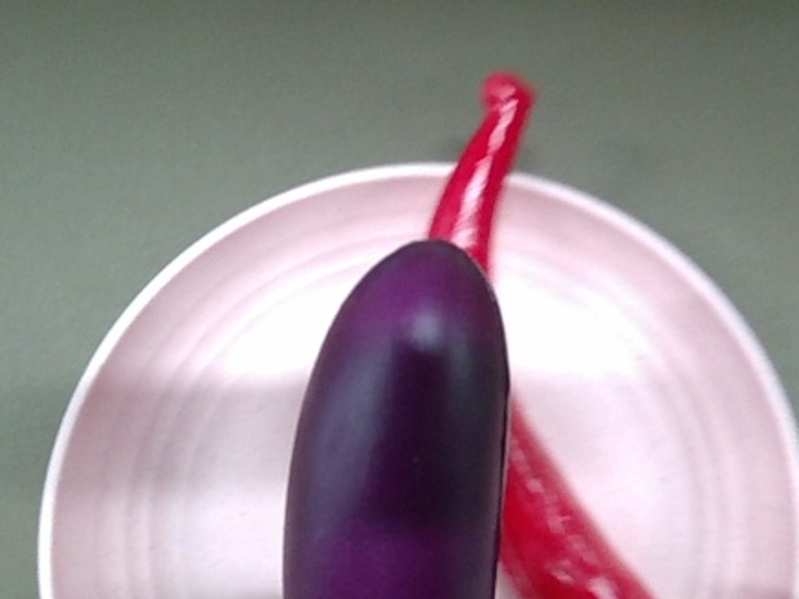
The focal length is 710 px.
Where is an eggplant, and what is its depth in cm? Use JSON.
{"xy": [396, 464], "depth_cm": 11.1}
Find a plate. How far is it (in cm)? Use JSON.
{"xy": [649, 389], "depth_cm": 20.3}
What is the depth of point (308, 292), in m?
0.195
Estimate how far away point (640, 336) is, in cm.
20.0
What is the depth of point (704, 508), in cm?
20.3
